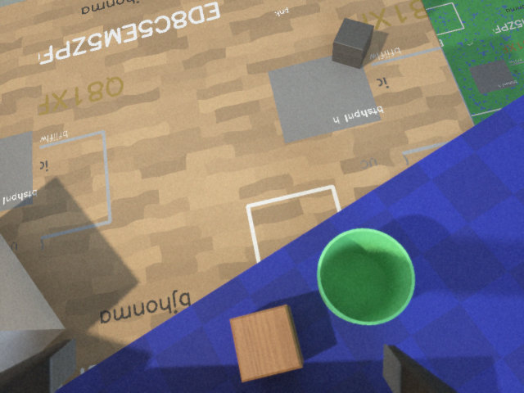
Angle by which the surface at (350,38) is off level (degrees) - 0°
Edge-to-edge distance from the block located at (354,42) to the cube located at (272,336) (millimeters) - 189 millimetres
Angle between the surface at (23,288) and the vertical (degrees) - 0°
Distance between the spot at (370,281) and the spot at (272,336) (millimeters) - 74 millimetres
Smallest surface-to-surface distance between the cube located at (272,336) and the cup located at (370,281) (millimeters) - 20 millimetres
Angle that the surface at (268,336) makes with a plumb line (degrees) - 90°
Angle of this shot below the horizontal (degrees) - 71°
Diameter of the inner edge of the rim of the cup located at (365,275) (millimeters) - 45 millimetres
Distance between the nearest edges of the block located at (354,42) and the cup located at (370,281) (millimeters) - 144 millimetres
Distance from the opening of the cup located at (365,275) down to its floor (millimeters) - 55 millimetres
